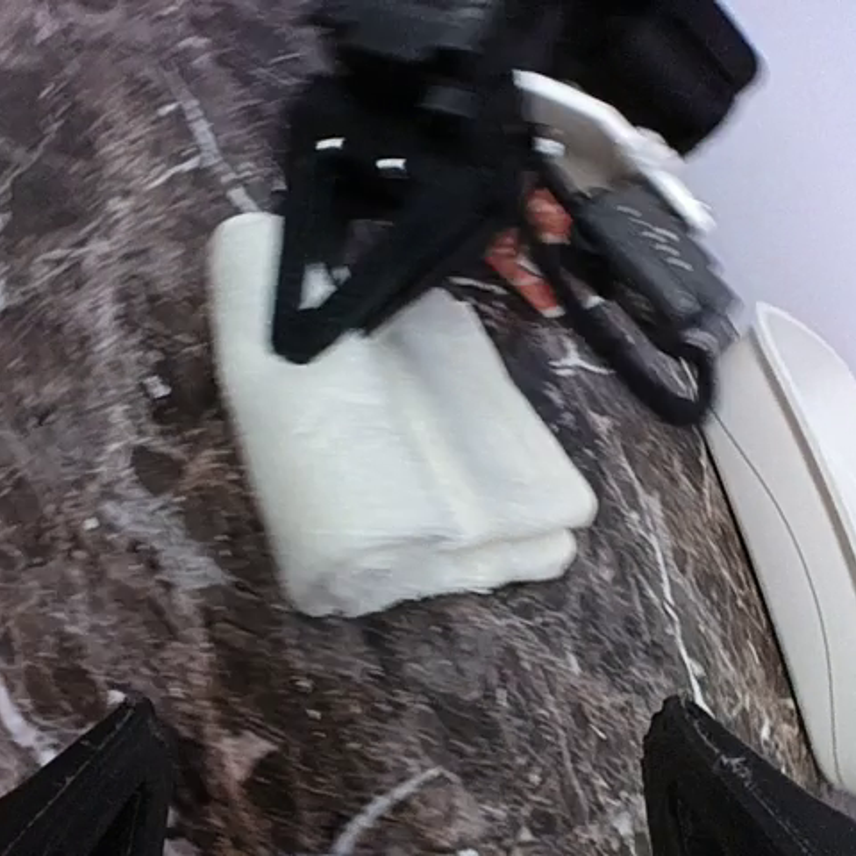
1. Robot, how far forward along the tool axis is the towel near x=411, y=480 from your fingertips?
~7.5 centimeters.
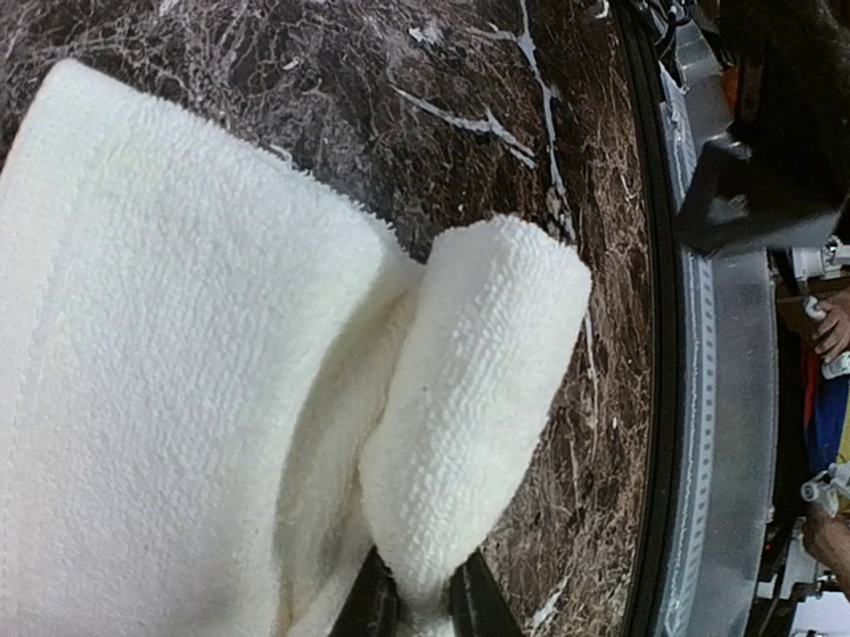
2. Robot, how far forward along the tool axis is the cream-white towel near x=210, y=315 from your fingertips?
~1.4 centimeters.
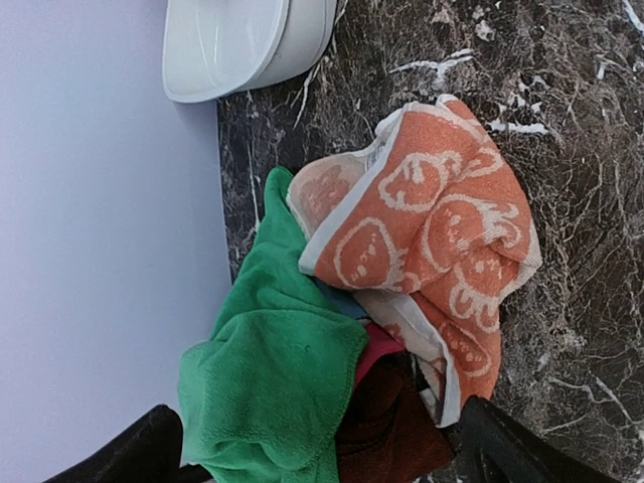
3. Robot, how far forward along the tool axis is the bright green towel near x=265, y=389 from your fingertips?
~7.4 centimeters.
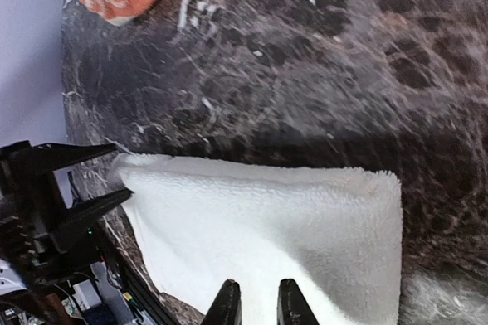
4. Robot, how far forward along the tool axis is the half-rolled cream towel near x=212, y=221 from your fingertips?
~6.5 centimeters.
